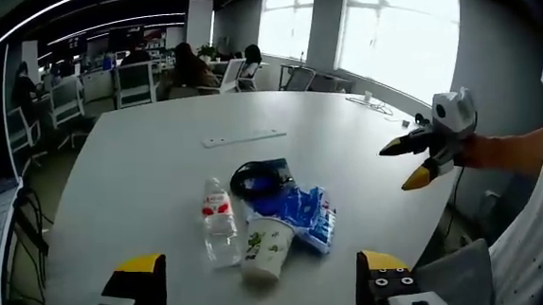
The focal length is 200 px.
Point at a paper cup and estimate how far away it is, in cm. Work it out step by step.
Pixel: (269, 235)
Opposite edges: (247, 246), (287, 252)
Size in the image = √((287 - 247)² + (252 - 246)²) = 40 px
Physical size ≈ 5.6 cm
Distance = focal length × physical size / size in the image = 200 × 5.6 / 40 = 28.0 cm
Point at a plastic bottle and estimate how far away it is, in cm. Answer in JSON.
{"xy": [221, 235], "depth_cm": 27.8}
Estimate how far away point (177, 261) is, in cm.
27.4
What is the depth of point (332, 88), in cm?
228.9
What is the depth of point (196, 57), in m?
2.052
